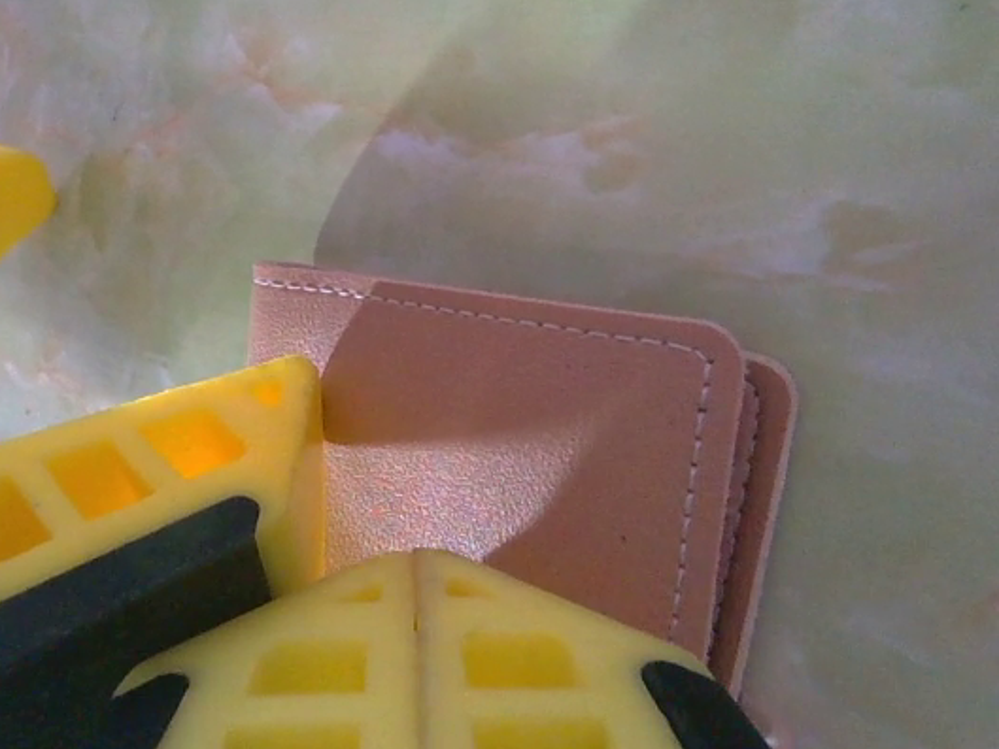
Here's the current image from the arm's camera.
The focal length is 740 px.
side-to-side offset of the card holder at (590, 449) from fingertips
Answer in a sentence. Measured sideways from the fingers, the position of the card holder at (590, 449) is 2.1 centimeters right.
